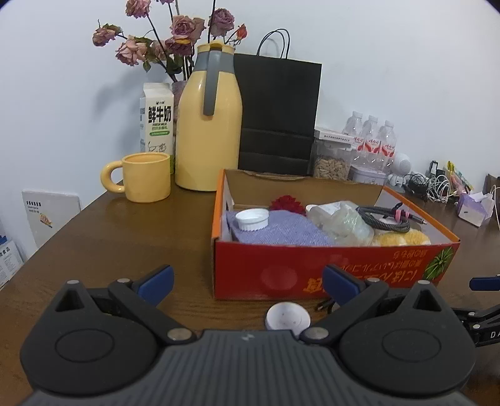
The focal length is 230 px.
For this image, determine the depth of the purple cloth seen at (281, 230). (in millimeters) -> Around 268 mm.
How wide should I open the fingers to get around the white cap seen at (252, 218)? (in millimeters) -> Around 40 mm.
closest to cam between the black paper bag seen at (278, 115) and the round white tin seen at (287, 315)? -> The round white tin.
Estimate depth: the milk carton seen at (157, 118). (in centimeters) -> Around 49.3 cm.
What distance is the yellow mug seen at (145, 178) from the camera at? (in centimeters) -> Around 38.4 cm.
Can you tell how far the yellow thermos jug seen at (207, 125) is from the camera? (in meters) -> Around 0.421 m.
